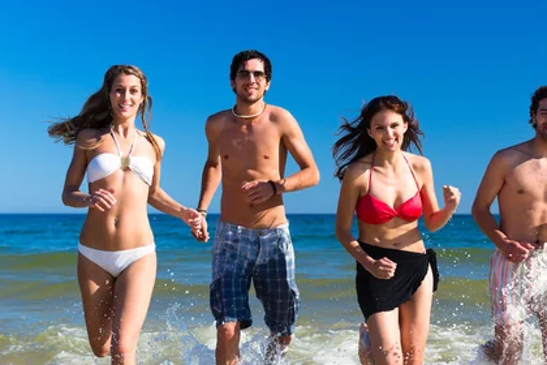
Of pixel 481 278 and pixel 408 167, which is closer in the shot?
pixel 408 167

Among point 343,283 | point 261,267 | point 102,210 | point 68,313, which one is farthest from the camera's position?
point 343,283

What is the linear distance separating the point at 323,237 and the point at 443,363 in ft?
86.2

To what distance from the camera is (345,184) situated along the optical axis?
475 cm

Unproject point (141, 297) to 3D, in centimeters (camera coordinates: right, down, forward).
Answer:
(-86, 75, 470)

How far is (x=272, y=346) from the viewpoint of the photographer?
18.3ft

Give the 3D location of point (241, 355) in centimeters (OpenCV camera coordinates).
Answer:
(-25, 138, 572)

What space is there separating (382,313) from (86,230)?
2.04 m

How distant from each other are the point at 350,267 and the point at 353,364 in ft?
31.0

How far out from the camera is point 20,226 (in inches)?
2489

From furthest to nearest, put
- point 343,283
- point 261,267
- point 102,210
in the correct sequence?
point 343,283
point 261,267
point 102,210

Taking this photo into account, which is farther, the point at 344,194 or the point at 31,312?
the point at 31,312

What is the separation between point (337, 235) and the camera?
15.4 feet

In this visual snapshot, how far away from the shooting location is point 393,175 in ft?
15.7

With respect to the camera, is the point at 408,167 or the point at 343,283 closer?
the point at 408,167

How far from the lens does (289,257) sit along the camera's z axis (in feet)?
17.7

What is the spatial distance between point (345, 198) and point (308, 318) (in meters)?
5.94

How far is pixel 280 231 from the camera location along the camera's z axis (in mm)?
5319

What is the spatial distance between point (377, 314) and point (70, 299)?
882cm

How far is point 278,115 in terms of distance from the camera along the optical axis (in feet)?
17.5

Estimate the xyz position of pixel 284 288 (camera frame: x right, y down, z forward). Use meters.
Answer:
(0.08, 0.80, 5.38)

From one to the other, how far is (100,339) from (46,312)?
261 inches

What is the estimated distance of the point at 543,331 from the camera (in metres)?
5.01
